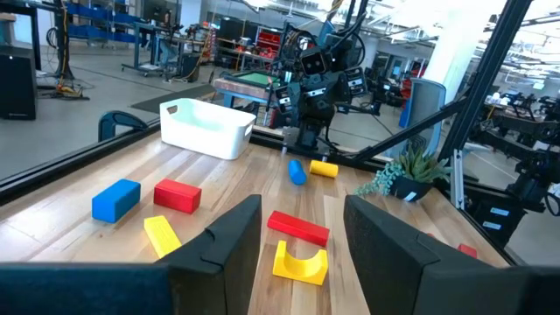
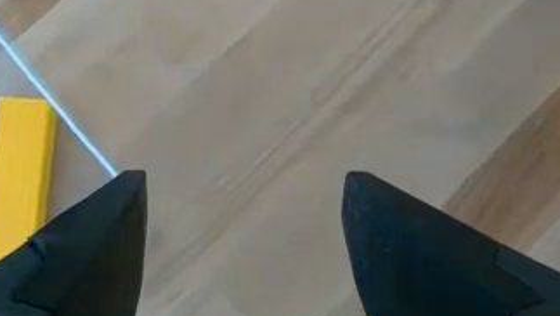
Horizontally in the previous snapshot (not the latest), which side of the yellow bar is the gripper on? right
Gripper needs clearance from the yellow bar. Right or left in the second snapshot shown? right
